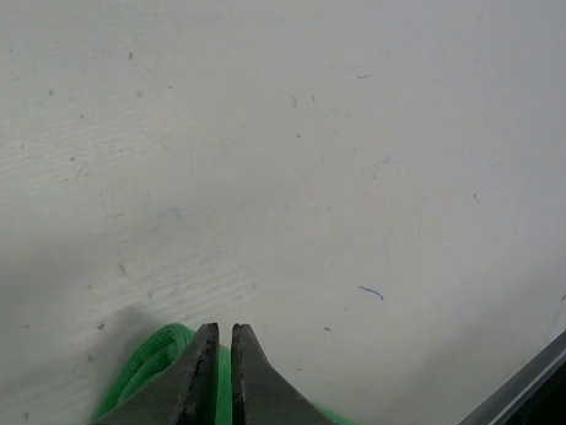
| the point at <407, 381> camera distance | 13.4 inches. |
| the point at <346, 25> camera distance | 12.8 inches. |
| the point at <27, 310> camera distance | 8.0 inches. |
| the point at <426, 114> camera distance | 14.4 inches. |
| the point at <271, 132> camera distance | 11.2 inches. |
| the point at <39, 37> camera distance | 8.5 inches. |
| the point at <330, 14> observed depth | 12.5 inches. |
